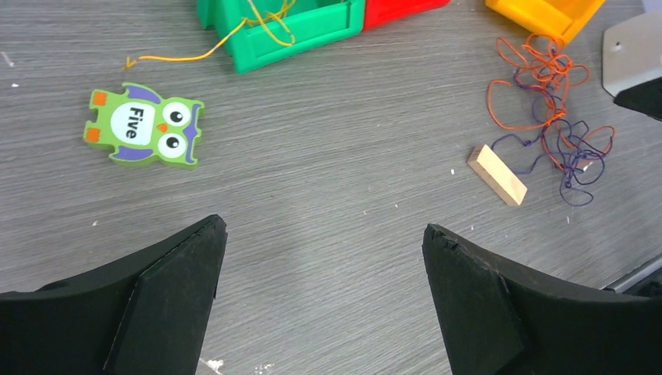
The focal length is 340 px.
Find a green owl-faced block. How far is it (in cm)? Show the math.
Location: (145, 125)
Opposite edges: (138, 164), (148, 88)
Apparent size = sqrt((148 - 138)^2 + (164 - 88)^2) = 77 px
Real size: about 5.4 cm
Depth = focal length * real size / apparent size = 340 * 5.4 / 77 = 23.8 cm
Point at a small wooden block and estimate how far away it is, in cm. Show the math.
Location: (485, 163)
Opposite edges: (489, 184), (507, 167)
Apparent size = sqrt((507 - 489)^2 + (184 - 167)^2) = 25 px
Real size: about 2.8 cm
Depth = focal length * real size / apparent size = 340 * 2.8 / 25 = 38.1 cm
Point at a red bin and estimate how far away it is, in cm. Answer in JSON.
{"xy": [378, 19], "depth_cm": 29.7}
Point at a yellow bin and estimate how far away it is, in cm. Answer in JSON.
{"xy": [553, 17], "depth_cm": 39.4}
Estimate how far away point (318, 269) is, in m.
0.279
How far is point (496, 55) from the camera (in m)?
0.406
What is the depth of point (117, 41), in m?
0.244
